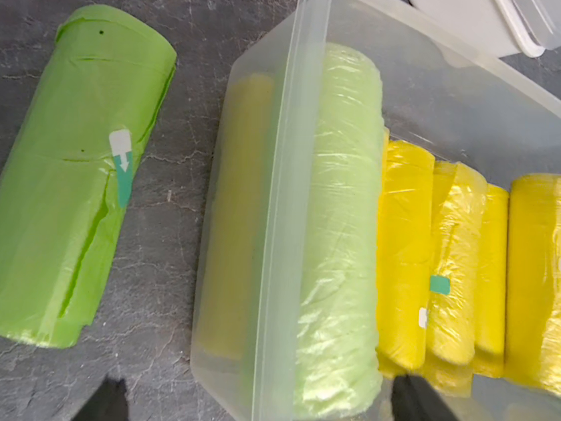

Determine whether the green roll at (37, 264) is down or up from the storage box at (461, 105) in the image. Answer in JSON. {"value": "down"}
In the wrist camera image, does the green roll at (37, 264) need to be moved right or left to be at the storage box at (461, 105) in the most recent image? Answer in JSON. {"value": "right"}
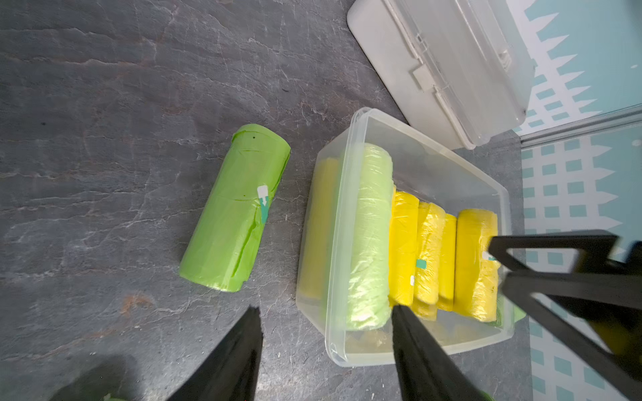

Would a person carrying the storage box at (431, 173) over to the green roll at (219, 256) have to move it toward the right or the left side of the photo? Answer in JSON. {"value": "left"}
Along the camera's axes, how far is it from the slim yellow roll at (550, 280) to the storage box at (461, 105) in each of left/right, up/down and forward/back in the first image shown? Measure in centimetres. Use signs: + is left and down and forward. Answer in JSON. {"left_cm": 6.0, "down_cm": -11.2, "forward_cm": 0.3}
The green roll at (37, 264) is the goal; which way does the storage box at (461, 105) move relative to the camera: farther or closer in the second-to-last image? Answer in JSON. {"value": "closer"}
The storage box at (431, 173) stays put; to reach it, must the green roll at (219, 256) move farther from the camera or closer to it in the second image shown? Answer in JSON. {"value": "farther"}
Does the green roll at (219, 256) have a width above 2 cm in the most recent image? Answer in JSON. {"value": true}
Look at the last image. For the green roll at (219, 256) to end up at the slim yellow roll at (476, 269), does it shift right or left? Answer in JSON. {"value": "right"}
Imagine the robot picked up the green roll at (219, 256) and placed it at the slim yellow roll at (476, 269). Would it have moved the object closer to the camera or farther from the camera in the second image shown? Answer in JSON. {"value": "farther"}
